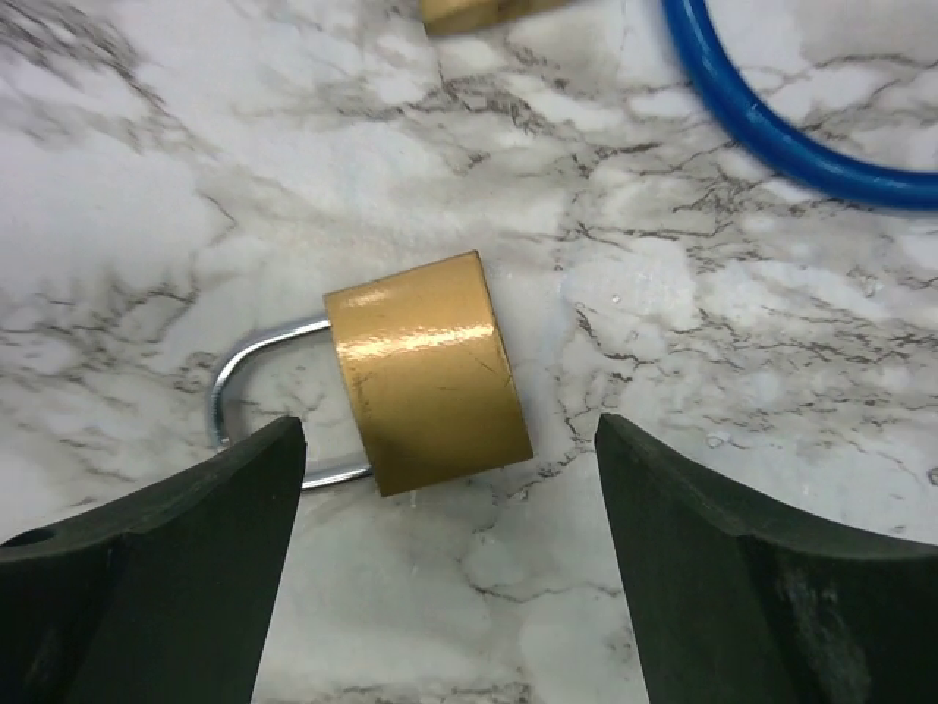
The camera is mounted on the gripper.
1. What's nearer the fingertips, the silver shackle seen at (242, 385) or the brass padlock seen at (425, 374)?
The brass padlock.
